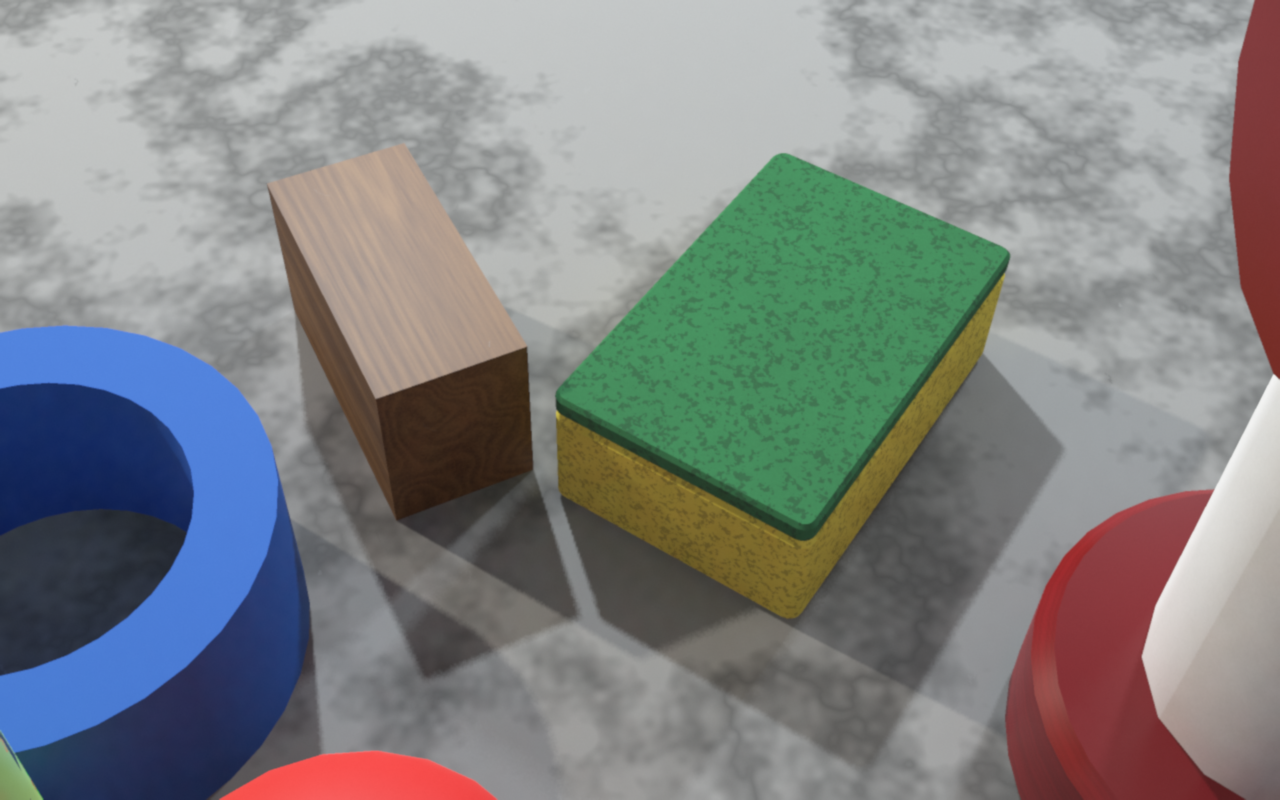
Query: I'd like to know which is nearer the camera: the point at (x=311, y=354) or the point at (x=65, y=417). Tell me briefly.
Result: It's the point at (x=65, y=417).
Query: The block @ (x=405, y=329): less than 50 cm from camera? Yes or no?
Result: Yes
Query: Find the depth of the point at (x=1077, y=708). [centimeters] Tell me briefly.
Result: Depth: 31.2 cm.
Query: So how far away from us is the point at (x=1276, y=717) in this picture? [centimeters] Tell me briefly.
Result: About 27.9 cm.
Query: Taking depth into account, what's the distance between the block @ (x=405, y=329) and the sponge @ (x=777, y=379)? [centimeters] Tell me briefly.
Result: Close to 8.8 cm.
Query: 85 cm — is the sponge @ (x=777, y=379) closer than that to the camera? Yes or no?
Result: Yes
